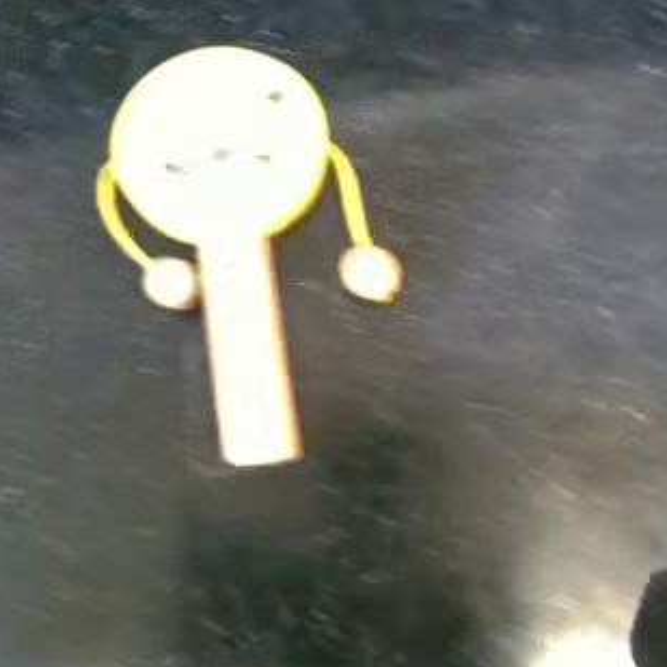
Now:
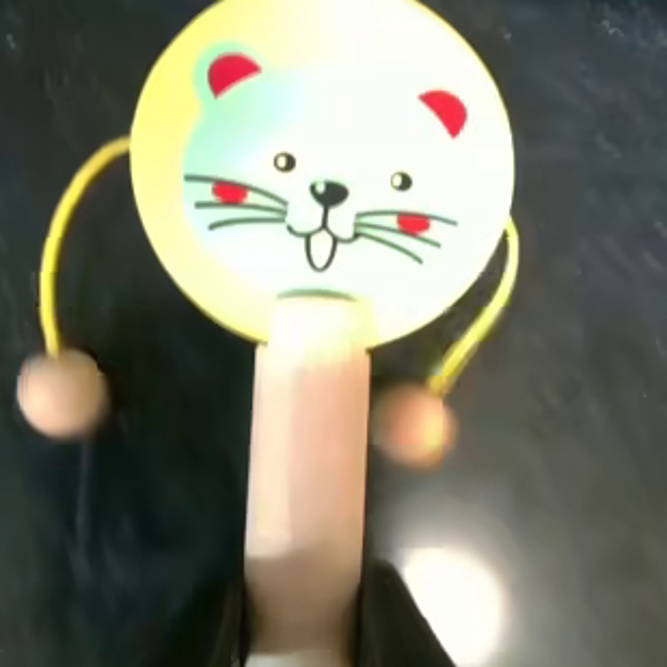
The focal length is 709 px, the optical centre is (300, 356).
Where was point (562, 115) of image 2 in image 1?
[457, 134]
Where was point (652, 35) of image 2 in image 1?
[508, 73]
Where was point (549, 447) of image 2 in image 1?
[495, 344]
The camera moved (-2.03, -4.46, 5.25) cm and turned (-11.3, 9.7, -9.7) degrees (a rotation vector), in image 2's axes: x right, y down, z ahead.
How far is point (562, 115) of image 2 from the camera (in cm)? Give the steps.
Match in image 1: (457, 134)
Lens distortion: small
Corrected for the turn = (457, 134) rotated by (11.3, -9.7, 9.7) degrees = (391, 0)
Disparity in x = 391 - 562 = -171 px
Pixels from centre = 391 - 300 = 91 px
Depth = (focal length · move right - pixels from centre · move ahead) / disparity = (709 · (-2.03) - 91 · 5.25) / (-171) = (-1439.27 - 477.75) / (-171) = -1917.02 / (-171) = 11.2 cm
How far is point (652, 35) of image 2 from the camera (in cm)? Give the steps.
Match in image 1: (508, 73)
Lens distortion: small
Corrected for the turn = (508, 73) rotated by (11.3, -9.7, 9.7) degrees = (456, -55)
Disparity in x = 456 - 652 = -196 px
Pixels from centre = 456 - 300 = 156 px
Depth = (focal length · move right - pixels from centre · move ahead) / disparity = (709 · (-2.03) - 156 · 5.25) / (-196) = (-1439.27 - 819) / (-196) = -2258.27 / (-196) = 11.5 cm
